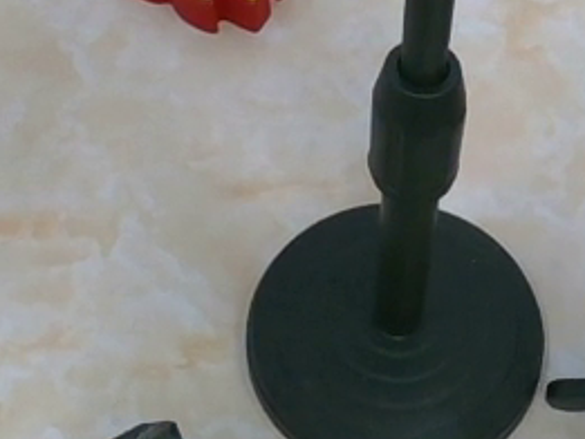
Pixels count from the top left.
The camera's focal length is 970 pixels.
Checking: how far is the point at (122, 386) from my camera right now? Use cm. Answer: The point at (122, 386) lies at roughly 36.1 cm from the camera.
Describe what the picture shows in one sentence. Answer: A black stand with a round base and an upright pole sits on a cream marbled surface, with part of a red object at the top edge.
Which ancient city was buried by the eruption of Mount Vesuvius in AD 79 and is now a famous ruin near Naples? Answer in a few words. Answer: The city of Pompeii
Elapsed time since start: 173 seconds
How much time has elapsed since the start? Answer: 173 seconds have elapsed since the start.
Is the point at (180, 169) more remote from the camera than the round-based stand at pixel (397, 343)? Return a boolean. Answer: True
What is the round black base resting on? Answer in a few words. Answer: A marble-patterned surface
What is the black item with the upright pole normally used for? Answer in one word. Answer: Holding
